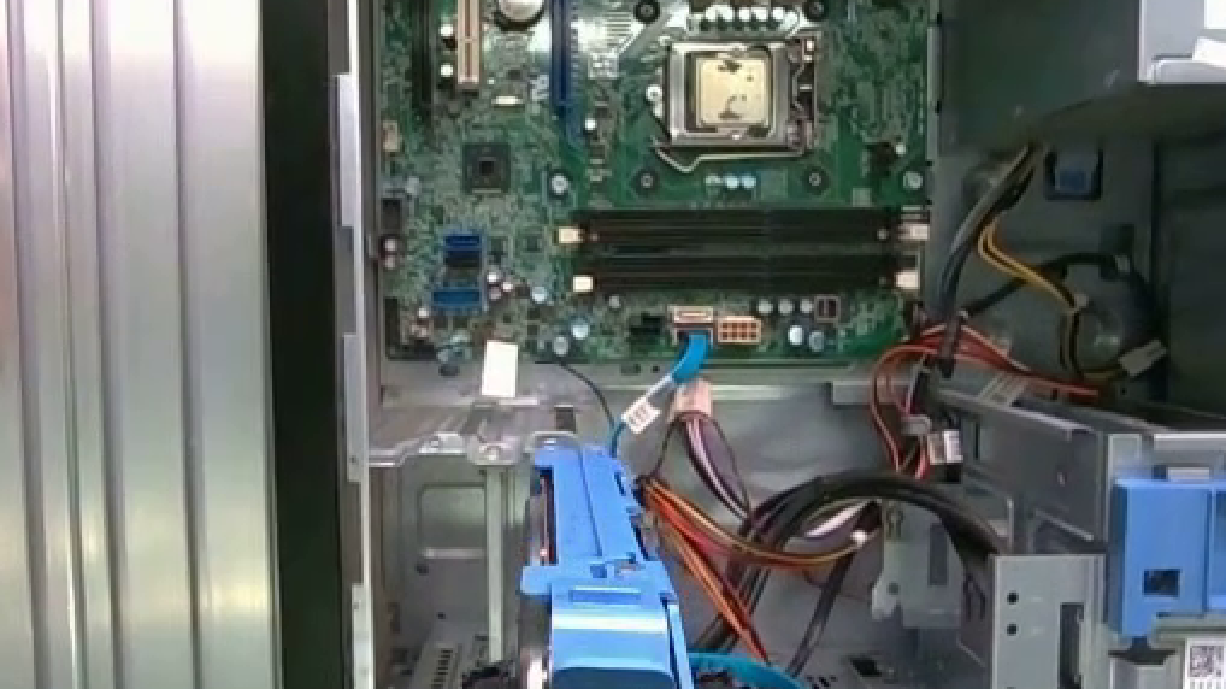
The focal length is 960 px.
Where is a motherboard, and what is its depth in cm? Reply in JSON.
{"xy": [656, 32], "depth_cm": 42.3}
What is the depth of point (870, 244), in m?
0.42
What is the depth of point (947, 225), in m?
0.43
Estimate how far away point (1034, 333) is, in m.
0.44
